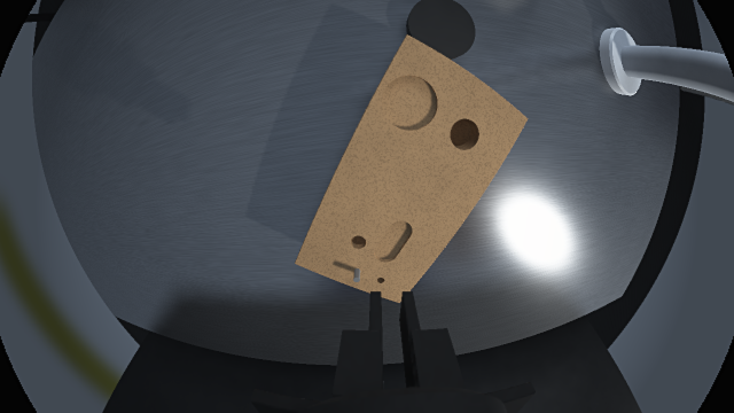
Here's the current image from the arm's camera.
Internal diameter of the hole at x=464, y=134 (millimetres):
24
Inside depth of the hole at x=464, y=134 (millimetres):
17
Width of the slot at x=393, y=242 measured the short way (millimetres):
21
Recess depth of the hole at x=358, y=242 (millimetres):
7
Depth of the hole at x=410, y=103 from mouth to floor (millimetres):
3
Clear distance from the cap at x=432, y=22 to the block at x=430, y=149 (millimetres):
4
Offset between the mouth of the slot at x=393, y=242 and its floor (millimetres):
4
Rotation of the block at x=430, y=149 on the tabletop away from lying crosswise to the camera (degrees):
63
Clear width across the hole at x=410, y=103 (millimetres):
41
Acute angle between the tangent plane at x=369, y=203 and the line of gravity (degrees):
90
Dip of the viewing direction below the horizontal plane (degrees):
65
